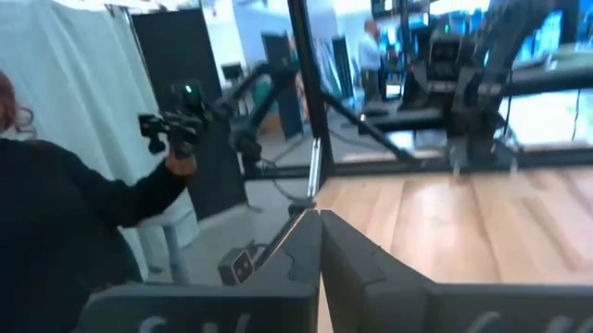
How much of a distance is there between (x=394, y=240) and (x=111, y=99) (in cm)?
199.8

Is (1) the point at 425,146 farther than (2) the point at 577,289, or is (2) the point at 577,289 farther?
(1) the point at 425,146

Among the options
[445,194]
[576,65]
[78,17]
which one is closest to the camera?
[445,194]

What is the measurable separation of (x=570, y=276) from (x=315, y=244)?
43.8 cm

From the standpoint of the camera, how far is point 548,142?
66.8 cm

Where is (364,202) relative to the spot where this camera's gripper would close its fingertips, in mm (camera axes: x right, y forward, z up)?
(140, 531, -54)

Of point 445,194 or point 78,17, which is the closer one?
point 445,194

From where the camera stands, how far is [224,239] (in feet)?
8.223

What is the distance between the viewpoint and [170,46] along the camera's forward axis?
227.6cm

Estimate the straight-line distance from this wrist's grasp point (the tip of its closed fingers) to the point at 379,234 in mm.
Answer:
440

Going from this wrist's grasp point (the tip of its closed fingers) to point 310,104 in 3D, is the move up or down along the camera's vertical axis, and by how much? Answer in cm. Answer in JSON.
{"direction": "up", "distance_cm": 17.6}

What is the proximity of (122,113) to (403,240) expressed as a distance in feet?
6.649

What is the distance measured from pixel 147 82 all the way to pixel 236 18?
279.3 centimetres

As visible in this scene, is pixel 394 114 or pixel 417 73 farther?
pixel 394 114

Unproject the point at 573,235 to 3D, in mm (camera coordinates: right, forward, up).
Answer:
(392, 416, -95)

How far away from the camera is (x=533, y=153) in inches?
25.34

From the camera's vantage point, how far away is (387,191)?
26.19 inches

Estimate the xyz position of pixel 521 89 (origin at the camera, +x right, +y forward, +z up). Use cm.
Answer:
(65.4, 85.3, 22.7)

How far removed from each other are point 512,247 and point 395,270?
464 mm

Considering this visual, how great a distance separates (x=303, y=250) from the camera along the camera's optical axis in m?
0.072

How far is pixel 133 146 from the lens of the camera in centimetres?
203.4

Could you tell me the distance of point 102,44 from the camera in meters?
1.837

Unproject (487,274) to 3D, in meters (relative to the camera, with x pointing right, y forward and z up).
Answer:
(0.249, 0.381, -0.137)

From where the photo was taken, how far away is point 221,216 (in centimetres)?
296.2

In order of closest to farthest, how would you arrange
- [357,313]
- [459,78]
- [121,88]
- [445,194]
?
[357,313] → [459,78] → [445,194] → [121,88]

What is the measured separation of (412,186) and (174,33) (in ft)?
7.432

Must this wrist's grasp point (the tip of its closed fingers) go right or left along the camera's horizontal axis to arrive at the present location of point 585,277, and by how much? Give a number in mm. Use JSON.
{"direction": "right", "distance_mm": 329}
